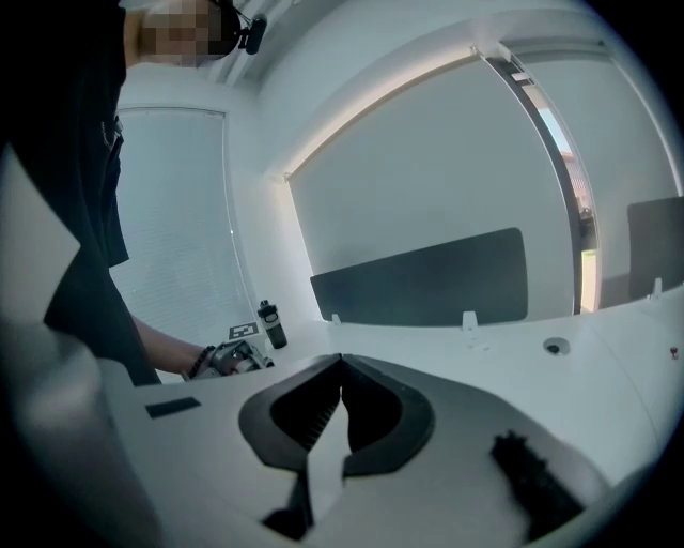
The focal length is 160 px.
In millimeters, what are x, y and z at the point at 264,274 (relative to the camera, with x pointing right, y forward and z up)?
(-464, 883, -13)

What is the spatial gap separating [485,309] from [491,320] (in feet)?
0.12

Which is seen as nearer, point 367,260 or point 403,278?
point 403,278

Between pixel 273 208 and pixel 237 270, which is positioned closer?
pixel 237 270

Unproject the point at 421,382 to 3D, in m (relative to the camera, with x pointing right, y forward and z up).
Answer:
(0.037, 0.064, -0.053)

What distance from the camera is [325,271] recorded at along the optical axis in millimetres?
981

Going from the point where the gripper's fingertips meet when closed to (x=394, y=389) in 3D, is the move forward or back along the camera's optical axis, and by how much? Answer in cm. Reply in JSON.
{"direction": "back", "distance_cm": 4.5}

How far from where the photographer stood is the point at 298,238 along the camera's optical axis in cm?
105.5

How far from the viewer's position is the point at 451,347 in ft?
1.10

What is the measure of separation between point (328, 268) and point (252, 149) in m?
1.02

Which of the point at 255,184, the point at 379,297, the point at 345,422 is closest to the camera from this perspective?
the point at 345,422

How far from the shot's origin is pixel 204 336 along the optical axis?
627 millimetres

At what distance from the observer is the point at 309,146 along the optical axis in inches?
31.48

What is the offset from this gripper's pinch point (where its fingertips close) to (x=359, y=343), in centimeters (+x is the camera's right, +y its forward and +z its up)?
(5.9, 41.1, -18.6)

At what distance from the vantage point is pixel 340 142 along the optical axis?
696 millimetres

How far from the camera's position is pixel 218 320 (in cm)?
68.9

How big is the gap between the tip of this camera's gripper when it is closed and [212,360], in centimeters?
21.8

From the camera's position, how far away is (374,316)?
0.59 meters

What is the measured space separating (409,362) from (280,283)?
2.689ft

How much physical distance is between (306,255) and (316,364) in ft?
3.38

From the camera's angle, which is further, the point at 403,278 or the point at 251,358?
the point at 403,278

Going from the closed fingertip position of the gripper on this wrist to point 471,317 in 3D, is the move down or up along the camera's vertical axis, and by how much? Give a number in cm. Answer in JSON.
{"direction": "down", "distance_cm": 6.6}

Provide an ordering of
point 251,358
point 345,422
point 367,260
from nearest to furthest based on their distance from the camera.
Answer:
1. point 251,358
2. point 345,422
3. point 367,260

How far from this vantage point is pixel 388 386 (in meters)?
0.06

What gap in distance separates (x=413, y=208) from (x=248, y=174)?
1.02 meters

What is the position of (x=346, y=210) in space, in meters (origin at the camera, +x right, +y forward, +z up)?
(0.013, 0.776, 0.310)

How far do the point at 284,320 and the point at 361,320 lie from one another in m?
0.52
